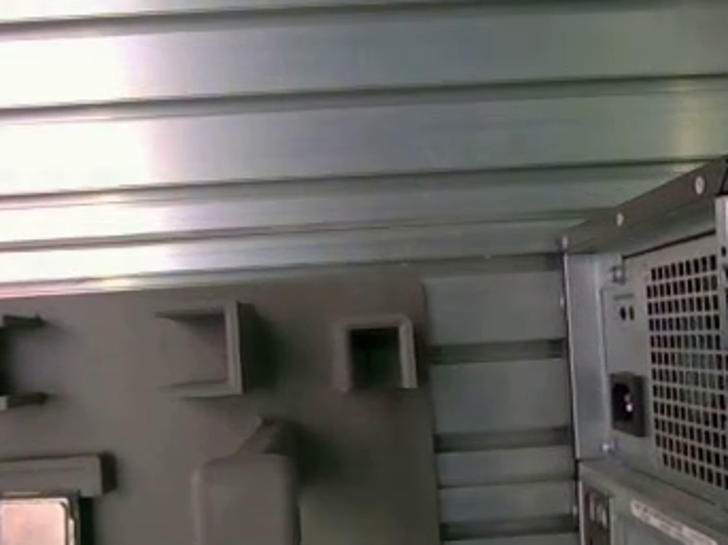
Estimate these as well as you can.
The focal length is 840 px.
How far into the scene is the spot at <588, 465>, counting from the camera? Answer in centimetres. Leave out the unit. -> 35.6
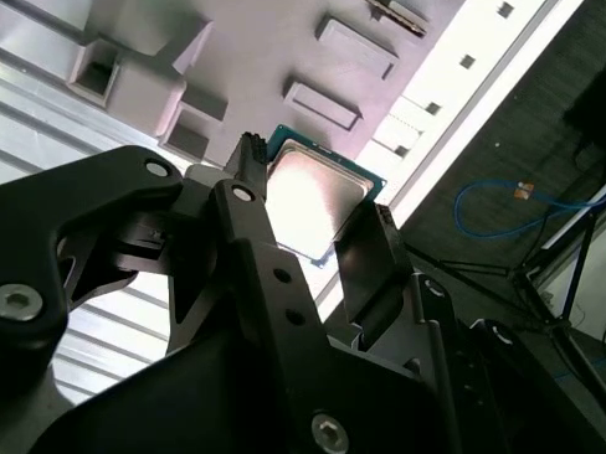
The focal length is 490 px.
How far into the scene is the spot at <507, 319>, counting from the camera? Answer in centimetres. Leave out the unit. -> 157.8
